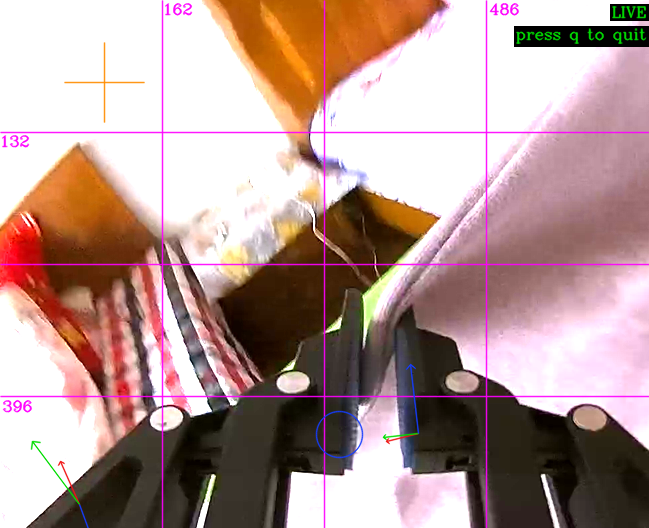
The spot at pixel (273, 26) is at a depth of 1.23 metres.
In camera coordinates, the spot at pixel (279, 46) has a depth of 1.27 metres.
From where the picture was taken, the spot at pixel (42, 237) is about 1.18 metres away.
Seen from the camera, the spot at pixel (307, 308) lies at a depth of 1.32 metres.
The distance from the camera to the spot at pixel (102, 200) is 1.27 metres.
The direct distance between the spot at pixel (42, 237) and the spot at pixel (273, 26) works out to 1.08 metres.
